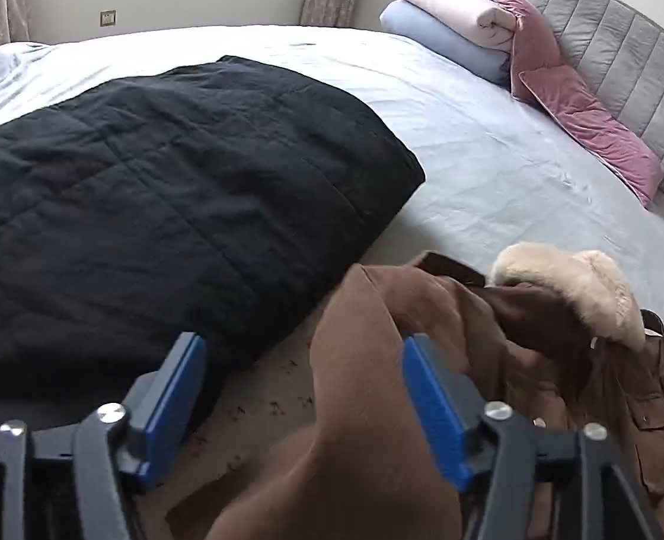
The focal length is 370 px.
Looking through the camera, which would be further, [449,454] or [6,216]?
[6,216]

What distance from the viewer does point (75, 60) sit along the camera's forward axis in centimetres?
55.7

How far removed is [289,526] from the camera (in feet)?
0.356

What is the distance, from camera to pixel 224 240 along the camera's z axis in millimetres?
232

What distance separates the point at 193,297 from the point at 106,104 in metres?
0.222

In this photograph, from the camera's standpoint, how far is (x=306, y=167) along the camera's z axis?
30.8 centimetres

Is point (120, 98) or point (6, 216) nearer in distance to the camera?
point (6, 216)

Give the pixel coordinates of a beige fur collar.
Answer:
(590, 291)

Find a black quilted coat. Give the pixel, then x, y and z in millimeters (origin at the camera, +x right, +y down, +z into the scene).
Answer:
(98,225), at (-148, -27, 197)

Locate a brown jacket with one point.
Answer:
(358, 480)

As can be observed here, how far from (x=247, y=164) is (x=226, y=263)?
102 millimetres

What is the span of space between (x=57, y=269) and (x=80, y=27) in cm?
192.0

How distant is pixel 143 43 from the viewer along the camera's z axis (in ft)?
2.235

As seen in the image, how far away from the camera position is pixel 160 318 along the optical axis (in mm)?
180

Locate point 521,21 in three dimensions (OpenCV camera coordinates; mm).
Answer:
(738, -912, 995)

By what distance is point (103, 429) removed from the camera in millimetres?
62

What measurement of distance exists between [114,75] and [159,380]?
0.705 metres

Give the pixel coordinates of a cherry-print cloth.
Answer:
(258, 403)

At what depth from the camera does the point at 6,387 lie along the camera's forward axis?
118 mm

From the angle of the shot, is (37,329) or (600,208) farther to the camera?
(600,208)

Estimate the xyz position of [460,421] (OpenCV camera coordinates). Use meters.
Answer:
(0.029, 0.034, 0.073)
